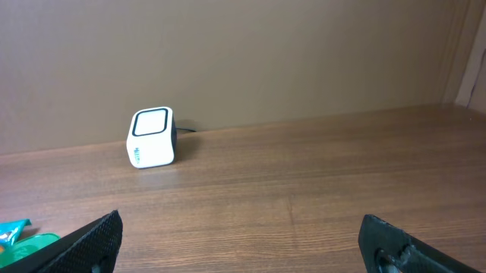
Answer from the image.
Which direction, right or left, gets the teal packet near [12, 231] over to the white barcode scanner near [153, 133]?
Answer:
right
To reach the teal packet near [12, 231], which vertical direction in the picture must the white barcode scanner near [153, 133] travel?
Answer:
down
